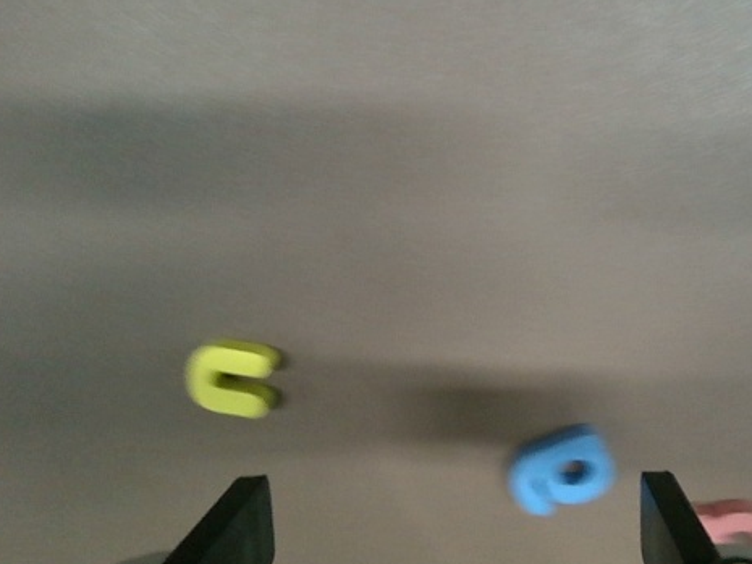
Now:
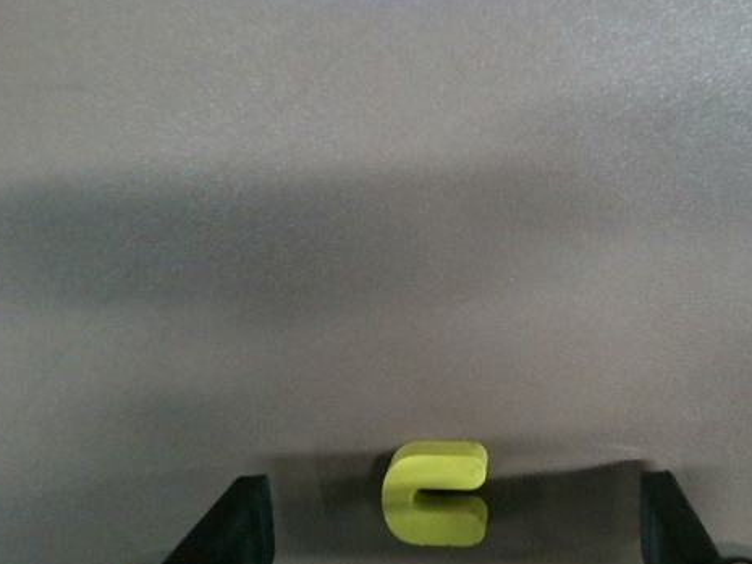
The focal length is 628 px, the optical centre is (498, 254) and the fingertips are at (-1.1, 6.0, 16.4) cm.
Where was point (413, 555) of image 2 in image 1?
[213, 418]
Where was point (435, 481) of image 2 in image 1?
[229, 368]
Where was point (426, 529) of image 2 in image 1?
[221, 401]
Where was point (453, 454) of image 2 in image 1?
[247, 351]
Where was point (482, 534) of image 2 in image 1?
[265, 410]
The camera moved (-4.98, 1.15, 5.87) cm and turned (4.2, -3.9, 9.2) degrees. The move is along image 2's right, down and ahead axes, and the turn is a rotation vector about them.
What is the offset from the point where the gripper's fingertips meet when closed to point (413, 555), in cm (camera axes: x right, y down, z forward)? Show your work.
Match in image 1: (213, 418)
Lens distortion: small
Corrected for the turn = (213, 418) rotated by (-4.2, 3.9, -9.2) degrees = (290, 503)
Shift in x = 290 - 413 = -123 px
Pixels from centre = 290 - 498 = -208 px
Depth = (focal length * move right - pixels from centre * move ahead) / shift = (628 * (-4.98) - (-208) * 5.87) / (-123) = (-3127.44 - (-1220.96)) / (-123) = -1906.48 / (-123) = 15.5 cm
Right of the camera = (x - centre x) * depth / focal length = (413 - 498) * 15.5 / 628 = -2.1 cm
Down from the camera = (y - centre y) * depth / focal length = (555 - 254) * 15.5 / 628 = 7.4 cm
From the fingertips = (right, down, depth) - fingertips = (-2.1, 7.4, 15.5) - (-1.1, 6.0, 16.4) = (-1.0, 1.4, -0.9) cm
Would closing now pinch that exact spot? maybe
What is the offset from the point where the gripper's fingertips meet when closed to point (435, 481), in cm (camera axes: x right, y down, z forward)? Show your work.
Match in image 1: (229, 368)
Lens distortion: small
Corrected for the turn = (229, 368) rotated by (-4.2, 3.9, -9.2) degrees = (299, 451)
Shift in x = 299 - 435 = -136 px
Pixels from centre = 299 - 498 = -199 px
Depth = (focal length * move right - pixels from centre * move ahead) / shift = (628 * (-4.98) - (-199) * 5.87) / (-136) = (-3127.44 - (-1168.13)) / (-136) = -1959.31 / (-136) = 14.4 cm
Right of the camera = (x - centre x) * depth / focal length = (435 - 498) * 14.4 / 628 = -1.4 cm
Down from the camera = (y - centre y) * depth / focal length = (481 - 254) * 14.4 / 628 = 5.2 cm
From the fingertips = (right, down, depth) - fingertips = (-1.4, 5.2, 14.4) - (-1.1, 6.0, 16.4) = (-0.3, -0.8, -2.0) cm
Would closing now pinch that exact spot? yes
